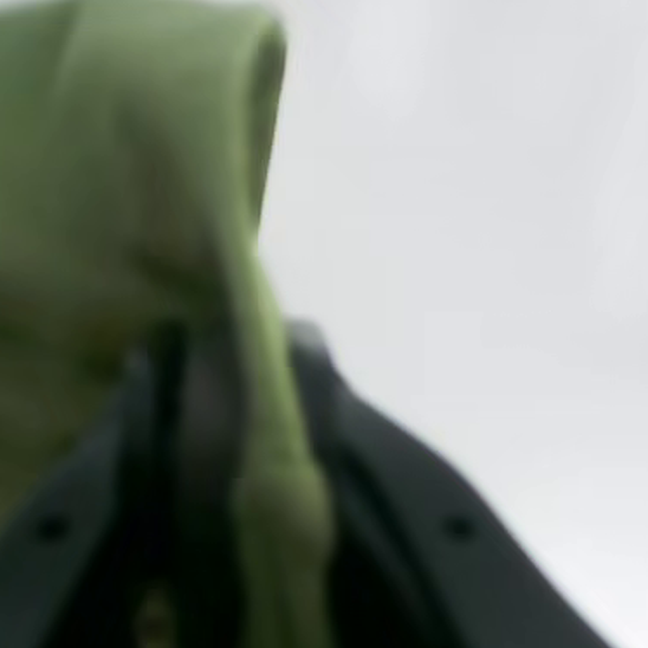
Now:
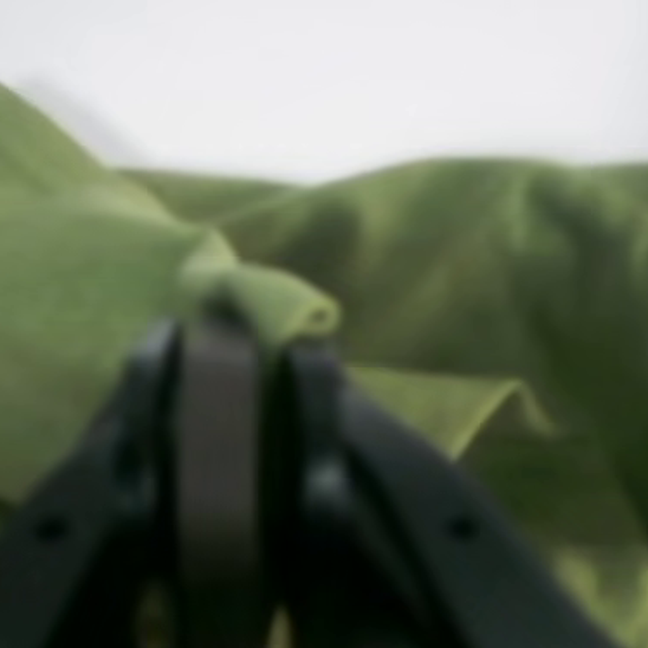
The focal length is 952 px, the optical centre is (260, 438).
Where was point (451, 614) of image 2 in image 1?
on the gripper
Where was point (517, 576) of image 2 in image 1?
on the gripper
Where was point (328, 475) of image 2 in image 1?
on the gripper
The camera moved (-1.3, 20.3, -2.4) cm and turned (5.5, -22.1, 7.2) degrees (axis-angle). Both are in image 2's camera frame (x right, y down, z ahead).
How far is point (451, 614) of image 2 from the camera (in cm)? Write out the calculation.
Match in image 1: it moves with the camera, so can't triangulate
Depth by eye ~ 7.4 cm
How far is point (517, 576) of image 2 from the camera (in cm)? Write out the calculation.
Match in image 1: it moves with the camera, so can't triangulate
Depth by eye ~ 7.8 cm
